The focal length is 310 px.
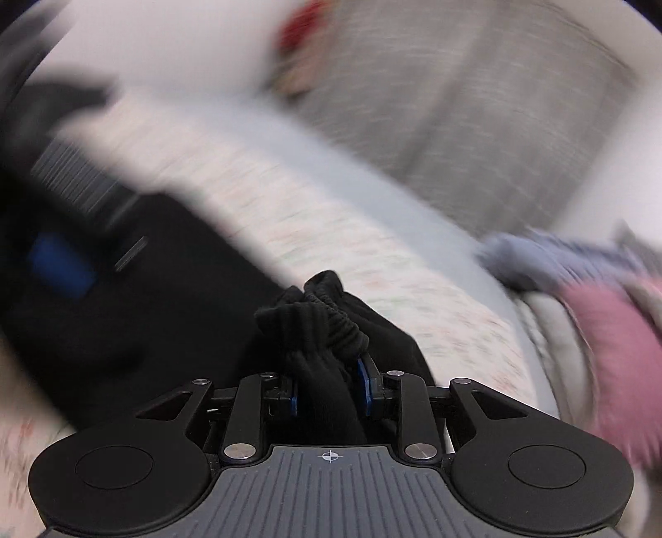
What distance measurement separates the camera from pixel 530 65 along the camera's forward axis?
58.85 inches

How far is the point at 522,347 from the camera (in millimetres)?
532

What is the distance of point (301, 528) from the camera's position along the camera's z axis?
0.037 m

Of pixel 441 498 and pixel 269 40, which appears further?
pixel 269 40

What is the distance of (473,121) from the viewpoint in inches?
72.76

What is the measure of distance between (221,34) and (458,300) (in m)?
2.090

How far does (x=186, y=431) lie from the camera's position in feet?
0.197

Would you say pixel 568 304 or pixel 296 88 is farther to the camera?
pixel 296 88

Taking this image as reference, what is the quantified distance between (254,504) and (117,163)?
0.471 m

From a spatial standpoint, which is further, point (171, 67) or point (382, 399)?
point (171, 67)

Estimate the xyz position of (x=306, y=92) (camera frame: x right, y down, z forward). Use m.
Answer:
(-0.210, -1.560, 2.109)

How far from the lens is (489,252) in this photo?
92.7 cm

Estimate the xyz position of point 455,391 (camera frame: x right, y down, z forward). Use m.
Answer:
(0.036, 0.031, 0.082)

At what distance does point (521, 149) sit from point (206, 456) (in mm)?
2497

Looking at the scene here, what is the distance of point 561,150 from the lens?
5.497ft

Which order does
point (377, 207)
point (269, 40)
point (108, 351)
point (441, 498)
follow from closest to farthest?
point (441, 498), point (108, 351), point (377, 207), point (269, 40)

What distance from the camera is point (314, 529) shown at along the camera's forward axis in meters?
0.037

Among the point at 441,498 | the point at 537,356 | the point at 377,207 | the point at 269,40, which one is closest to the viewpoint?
the point at 441,498

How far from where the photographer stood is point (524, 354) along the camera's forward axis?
19.97 inches

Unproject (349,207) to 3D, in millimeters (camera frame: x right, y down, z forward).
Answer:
(34, -163, 617)

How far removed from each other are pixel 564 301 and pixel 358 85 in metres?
2.107

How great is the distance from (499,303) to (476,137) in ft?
5.859

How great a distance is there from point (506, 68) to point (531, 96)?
0.283m
